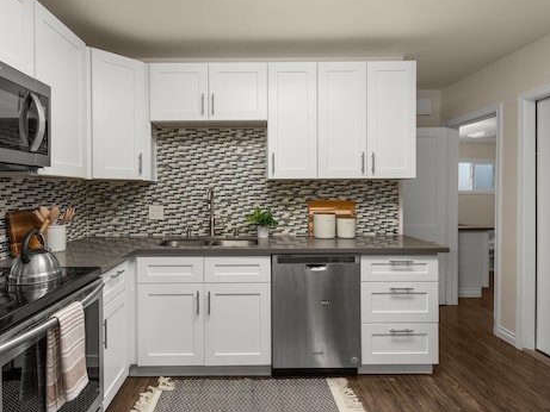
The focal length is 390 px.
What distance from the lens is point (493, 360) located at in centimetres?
308

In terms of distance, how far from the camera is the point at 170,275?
8.50ft

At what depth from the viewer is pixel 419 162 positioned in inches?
166

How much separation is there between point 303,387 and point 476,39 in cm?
279

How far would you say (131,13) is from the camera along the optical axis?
2.37 m

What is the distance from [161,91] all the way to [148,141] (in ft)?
1.28

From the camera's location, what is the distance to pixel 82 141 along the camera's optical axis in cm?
241

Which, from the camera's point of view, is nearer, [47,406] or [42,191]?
[47,406]

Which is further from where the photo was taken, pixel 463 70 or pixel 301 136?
pixel 463 70

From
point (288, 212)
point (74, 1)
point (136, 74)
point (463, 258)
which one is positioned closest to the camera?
point (74, 1)

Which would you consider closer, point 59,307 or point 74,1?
point 59,307

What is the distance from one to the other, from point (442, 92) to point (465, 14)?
2.08 m

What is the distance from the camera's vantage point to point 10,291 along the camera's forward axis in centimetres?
139

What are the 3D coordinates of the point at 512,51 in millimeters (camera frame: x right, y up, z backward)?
(1951, 1281, -3329)

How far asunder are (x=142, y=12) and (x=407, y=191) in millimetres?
3073

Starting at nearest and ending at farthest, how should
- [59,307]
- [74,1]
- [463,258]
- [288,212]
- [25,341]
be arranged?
[25,341] → [59,307] → [74,1] → [288,212] → [463,258]

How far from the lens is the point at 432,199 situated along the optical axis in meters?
4.25

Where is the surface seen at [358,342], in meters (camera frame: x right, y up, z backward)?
(0.55, -0.90, -2.67)

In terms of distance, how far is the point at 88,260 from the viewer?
213 cm

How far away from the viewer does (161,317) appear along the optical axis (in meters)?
2.59

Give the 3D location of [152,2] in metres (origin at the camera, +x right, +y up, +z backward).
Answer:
(-0.74, 1.22, -2.24)

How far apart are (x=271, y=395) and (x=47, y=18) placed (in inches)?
98.2

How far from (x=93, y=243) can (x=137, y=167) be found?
644mm
